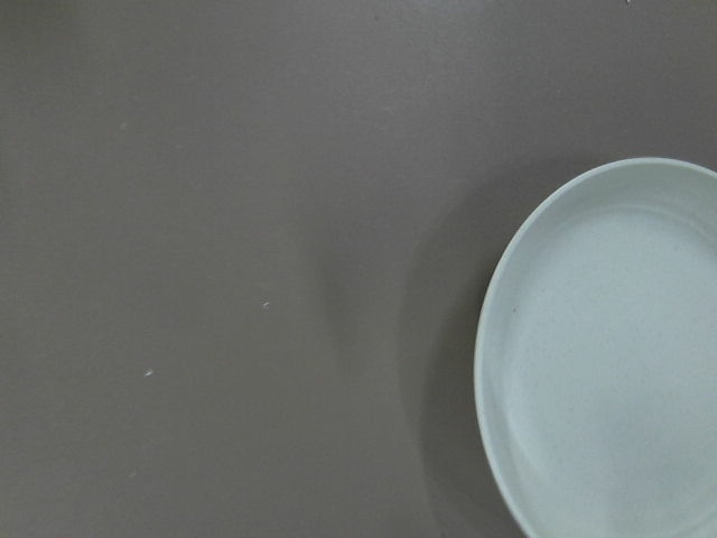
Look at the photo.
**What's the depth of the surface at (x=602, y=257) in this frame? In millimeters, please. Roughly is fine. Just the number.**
268

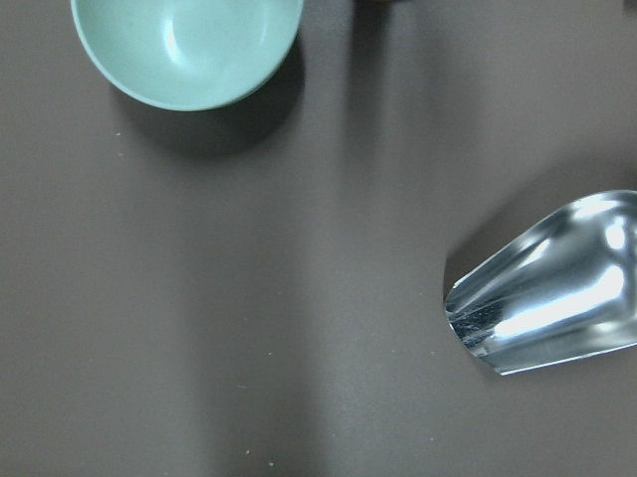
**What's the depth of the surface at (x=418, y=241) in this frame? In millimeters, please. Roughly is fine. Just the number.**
316

